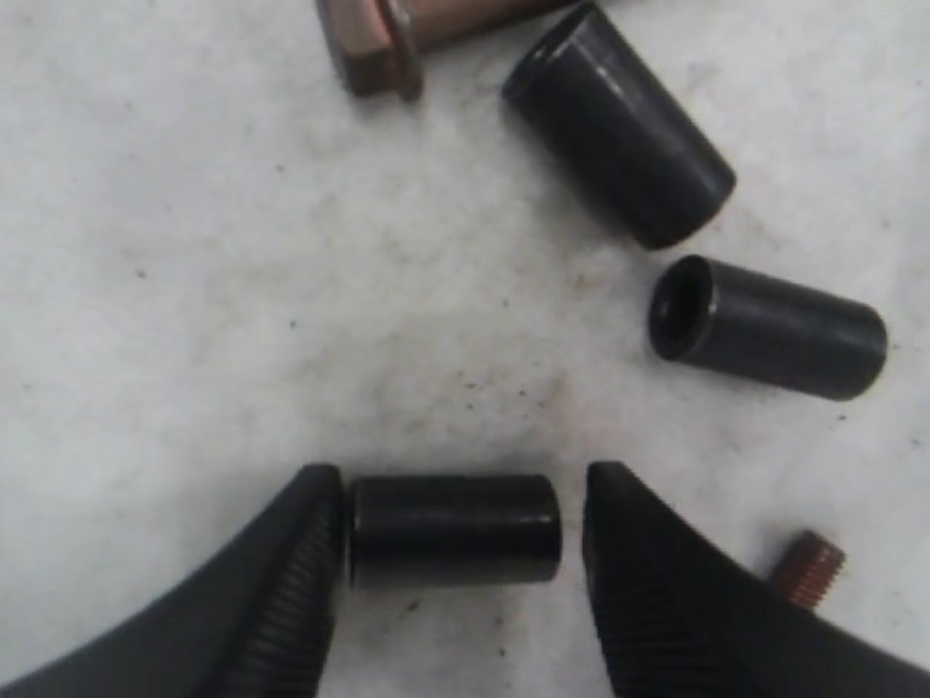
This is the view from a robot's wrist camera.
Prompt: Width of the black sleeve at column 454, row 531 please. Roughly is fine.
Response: 2 centimetres

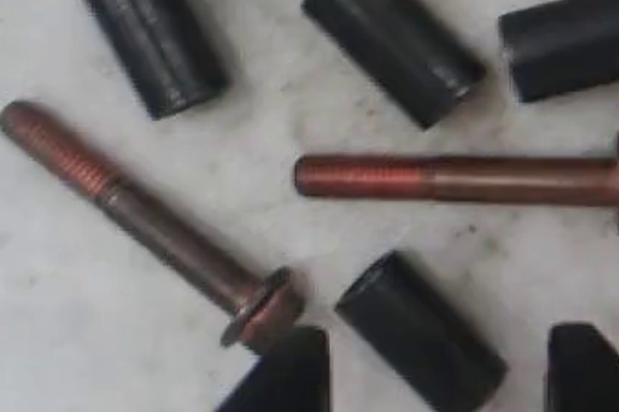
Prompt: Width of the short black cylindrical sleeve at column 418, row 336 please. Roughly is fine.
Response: 2 centimetres

